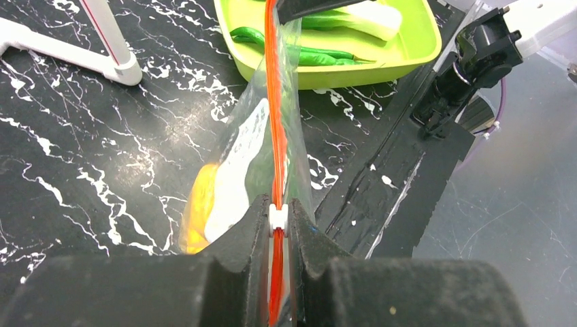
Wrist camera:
Input: Using depth, how far is the point at (x=147, y=49) from the point at (x=19, y=27)?
Output: 16.9 cm
Input: I'd like the distance from the camera to the point at (x=147, y=97).
Output: 44.2 cm
Input: depth from camera for the point at (x=19, y=27)
Output: 41.8 cm
Input: For this image, determine the depth of the point at (x=147, y=49).
Output: 47.3 cm
Input: camera-to-point at (x=516, y=149) minus camera-to-point at (x=126, y=121)?
Output: 10.4 cm
Input: Which of these two is further from the camera: the point at (x=154, y=216), the point at (x=221, y=59)?
Output: the point at (x=221, y=59)
Input: how far between the point at (x=221, y=59) and the point at (x=126, y=121)
Output: 18.0 cm
